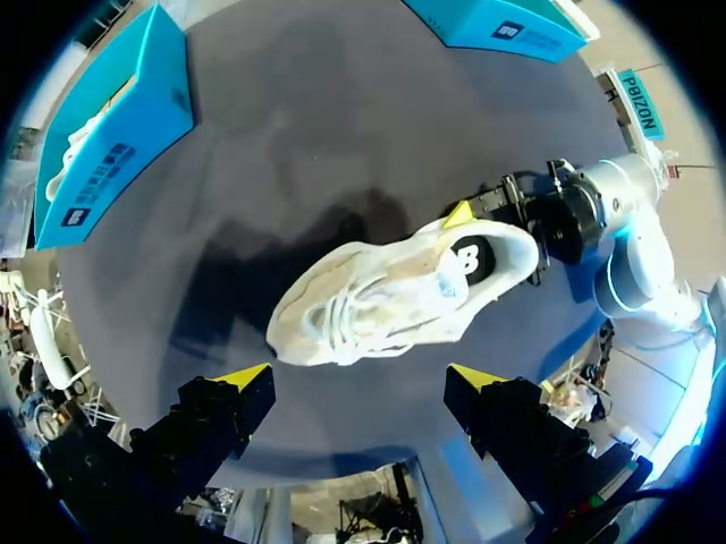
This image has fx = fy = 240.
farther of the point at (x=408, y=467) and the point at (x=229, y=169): The point at (x=408, y=467).
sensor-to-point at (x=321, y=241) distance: 10.8 inches.
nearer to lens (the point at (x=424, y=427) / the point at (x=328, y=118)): The point at (x=328, y=118).
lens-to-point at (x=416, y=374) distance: 12.4 inches.
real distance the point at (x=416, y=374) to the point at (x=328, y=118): 14.2 inches.
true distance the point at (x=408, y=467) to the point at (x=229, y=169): 40.5 inches.
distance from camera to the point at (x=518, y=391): 2.5 inches.
